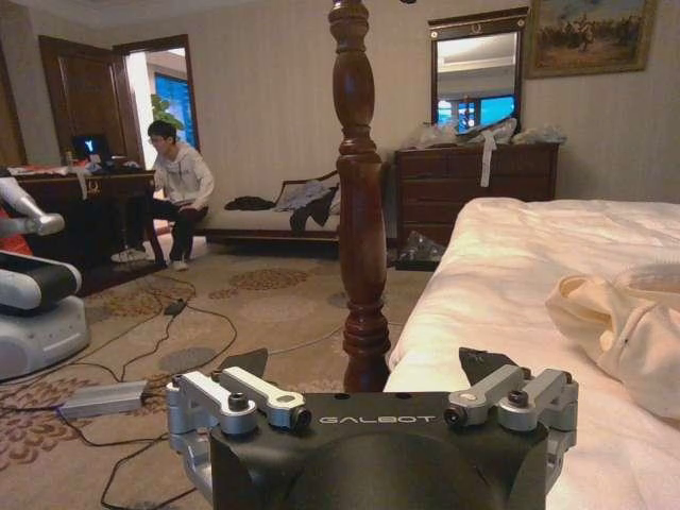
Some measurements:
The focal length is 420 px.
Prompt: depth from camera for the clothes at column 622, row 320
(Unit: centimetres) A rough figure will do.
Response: Approximately 34 centimetres

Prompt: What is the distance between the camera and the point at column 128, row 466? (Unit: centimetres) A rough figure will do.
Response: Approximately 119 centimetres

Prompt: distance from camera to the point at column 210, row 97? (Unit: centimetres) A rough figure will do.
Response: Approximately 426 centimetres

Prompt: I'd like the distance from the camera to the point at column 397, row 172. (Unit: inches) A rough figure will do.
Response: Approximately 132 inches

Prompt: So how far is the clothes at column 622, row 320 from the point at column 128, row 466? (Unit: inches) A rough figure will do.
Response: Approximately 52 inches

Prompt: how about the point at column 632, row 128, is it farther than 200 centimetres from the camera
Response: Yes

